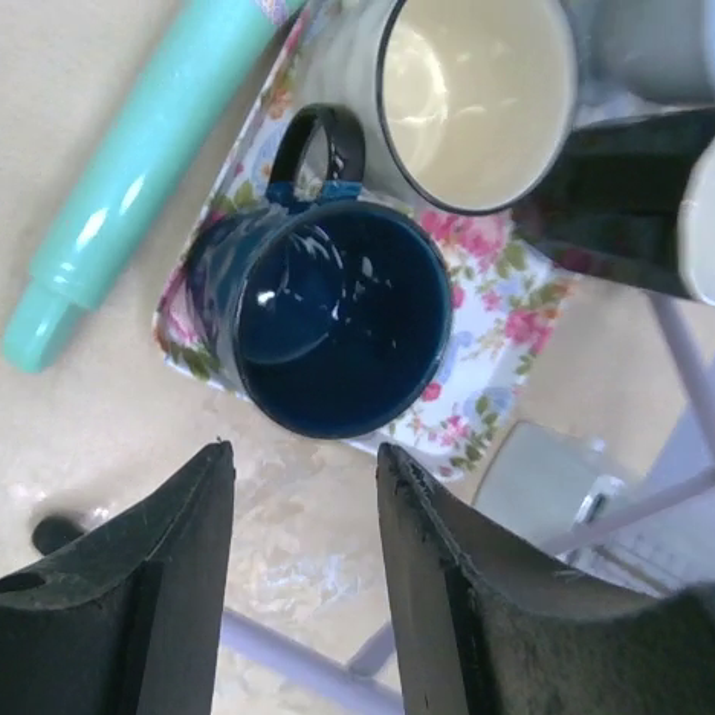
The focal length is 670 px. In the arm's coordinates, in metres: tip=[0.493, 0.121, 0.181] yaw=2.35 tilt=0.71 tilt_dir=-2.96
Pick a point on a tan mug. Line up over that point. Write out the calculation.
Tan mug: at (448, 69)
Going straight down, the gripper lands at: (138, 348)
Gap right in the picture ≈ 0.141 m
Gap up in the picture ≈ 0.122 m
Picture right, in the arm's axes = (cos(yaw), sin(yaw)) = (cos(2.35), sin(2.35)) = (-0.703, 0.711)
Picture up, in the arm's axes = (-sin(yaw), cos(yaw)) = (-0.711, -0.703)
Move = gap right × picture right + gap up × picture up = 0.141 × (-0.703, 0.711) + 0.122 × (-0.711, -0.703) = (-0.186, 0.014) m
New position = tip + move = (0.493, 0.121) + (-0.186, 0.014) = (0.307, 0.135) m
Distance to move = √((-0.186)² + 0.014²) = 0.187 m
Lined up before moving (within 0.02 m)? 0.187 ≥ 0.02, so no
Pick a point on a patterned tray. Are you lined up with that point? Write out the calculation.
Patterned tray: at (511, 289)
Going straight down, the gripper lands at: (138, 348)
Gap right in the picture ≈ 0.210 m
Gap up in the picture ≈ 0.016 m
Picture right, in the arm's axes = (cos(yaw), sin(yaw)) = (cos(2.35), sin(2.35)) = (-0.703, 0.711)
Picture up, in the arm's axes = (-sin(yaw), cos(yaw)) = (-0.711, -0.703)
Move = gap right × picture right + gap up × picture up = 0.210 × (-0.703, 0.711) + 0.016 × (-0.711, -0.703) = (-0.159, 0.138) m
New position = tip + move = (0.493, 0.121) + (-0.159, 0.138) = (0.334, 0.259) m
Distance to move = √((-0.159)² + 0.138²) = 0.211 m
Lined up (within 0.02 m)? 0.211 ≥ 0.02, so no
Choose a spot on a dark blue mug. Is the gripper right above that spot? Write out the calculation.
Dark blue mug: at (318, 283)
Going straight down, the gripper lands at: (138, 348)
Gap right in the picture ≈ 0.083 m
Gap up in the picture ≈ 0.026 m
Picture right, in the arm's axes = (cos(yaw), sin(yaw)) = (cos(2.35), sin(2.35)) = (-0.703, 0.711)
Picture up, in the arm's axes = (-sin(yaw), cos(yaw)) = (-0.711, -0.703)
Move = gap right × picture right + gap up × picture up = 0.083 × (-0.703, 0.711) + 0.026 × (-0.711, -0.703) = (-0.077, 0.041) m
New position = tip + move = (0.493, 0.121) + (-0.077, 0.041) = (0.416, 0.162) m
Distance to move = √((-0.077)² + 0.041²) = 0.087 m
Lined up (within 0.02 m)? 0.087 ≥ 0.02, so no
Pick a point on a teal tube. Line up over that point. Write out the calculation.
Teal tube: at (219, 34)
Going straight down, the gripper lands at: (138, 348)
Gap right in the picture ≈ 0.028 m
Gap up in the picture ≈ 0.124 m
Picture right, in the arm's axes = (cos(yaw), sin(yaw)) = (cos(2.35), sin(2.35)) = (-0.703, 0.711)
Picture up, in the arm's axes = (-sin(yaw), cos(yaw)) = (-0.711, -0.703)
Move = gap right × picture right + gap up × picture up = 0.028 × (-0.703, 0.711) + 0.124 × (-0.711, -0.703) = (-0.108, -0.067) m
New position = tip + move = (0.493, 0.121) + (-0.108, -0.067) = (0.385, 0.054) m
Distance to move = √((-0.108)² + (-0.067)²) = 0.127 m
Lined up before moving (within 0.02 m)? 0.127 ≥ 0.02, so no
